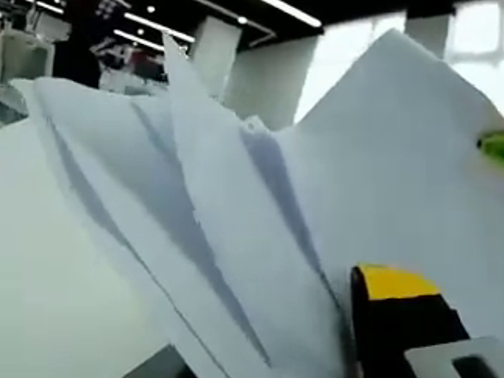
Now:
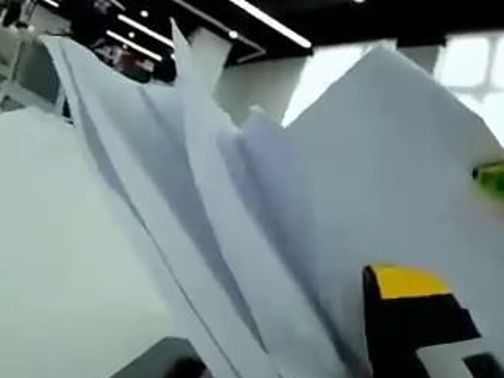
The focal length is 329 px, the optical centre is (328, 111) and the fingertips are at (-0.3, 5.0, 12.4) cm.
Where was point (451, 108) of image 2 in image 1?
[455, 86]
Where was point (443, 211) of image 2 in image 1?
[448, 186]
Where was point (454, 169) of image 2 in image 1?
[459, 142]
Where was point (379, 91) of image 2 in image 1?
[386, 78]
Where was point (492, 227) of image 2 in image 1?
[497, 197]
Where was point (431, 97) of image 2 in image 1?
[435, 78]
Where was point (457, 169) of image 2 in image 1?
[462, 142]
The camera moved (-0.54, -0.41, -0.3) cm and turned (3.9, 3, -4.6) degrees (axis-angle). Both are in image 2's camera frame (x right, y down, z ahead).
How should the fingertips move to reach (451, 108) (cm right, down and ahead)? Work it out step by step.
In image 1: (455, 86)
Lens distortion: too large to triangulate
Estimated depth ~ 17.4 cm
Right of the camera ~ 6.9 cm
Down from the camera ~ -0.2 cm
Offset = (right, down, depth) - fingertips = (6.9, -0.2, 17.4) - (-0.3, 5.0, 12.4) = (7.2, -5.2, 5.0) cm
Between the fingers? no
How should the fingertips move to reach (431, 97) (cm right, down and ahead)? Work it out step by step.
In image 1: (435, 78)
Lens distortion: too large to triangulate
Estimated depth ~ 17.4 cm
Right of the camera ~ 5.7 cm
Down from the camera ~ -0.8 cm
Offset = (right, down, depth) - fingertips = (5.7, -0.8, 17.4) - (-0.3, 5.0, 12.4) = (6.0, -5.8, 5.0) cm
Between the fingers? no
